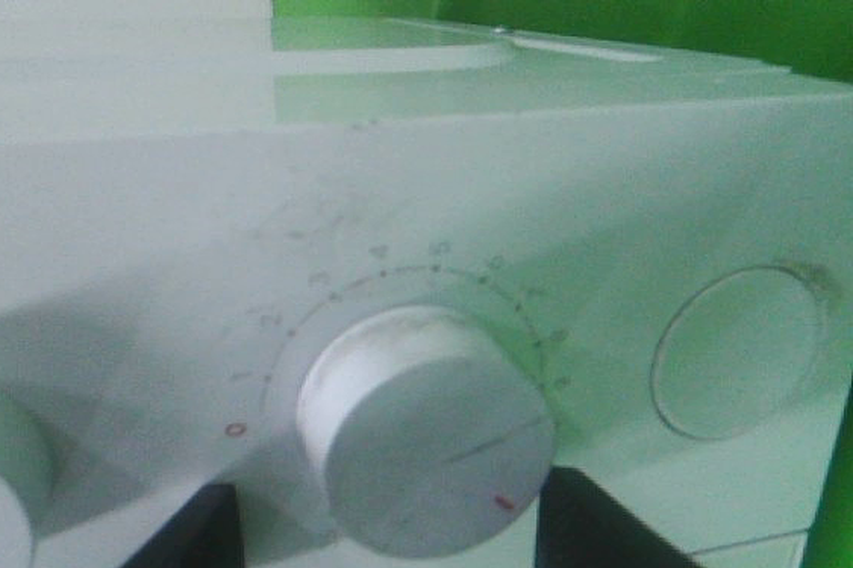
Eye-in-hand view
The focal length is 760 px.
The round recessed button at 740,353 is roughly 0.033 m across.
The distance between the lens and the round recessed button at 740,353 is 0.136 m.
